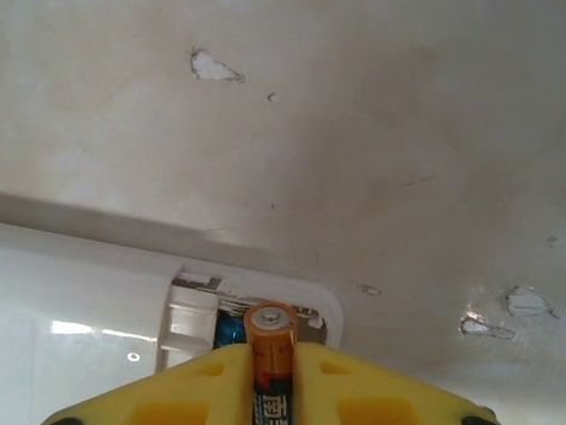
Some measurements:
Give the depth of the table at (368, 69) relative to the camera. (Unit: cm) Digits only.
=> 9.5
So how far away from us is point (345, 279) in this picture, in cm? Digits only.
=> 10.6
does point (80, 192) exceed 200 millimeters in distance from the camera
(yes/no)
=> No
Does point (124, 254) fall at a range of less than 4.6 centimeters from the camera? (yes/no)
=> No
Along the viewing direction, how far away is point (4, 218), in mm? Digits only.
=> 114
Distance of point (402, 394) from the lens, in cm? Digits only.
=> 7.2
